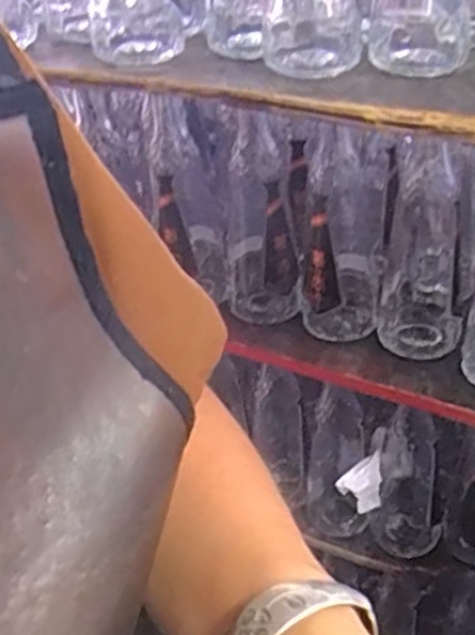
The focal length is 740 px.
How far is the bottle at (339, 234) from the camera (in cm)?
60.7
